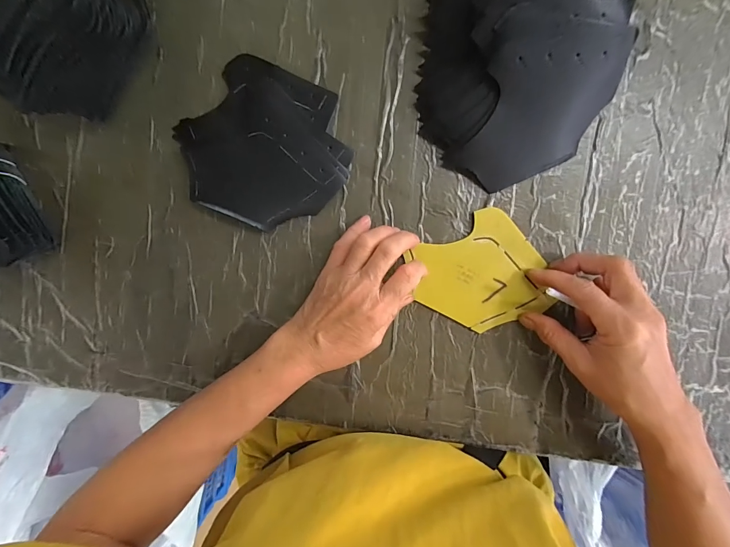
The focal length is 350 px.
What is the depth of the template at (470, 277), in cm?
31.3
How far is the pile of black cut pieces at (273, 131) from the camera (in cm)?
31.3
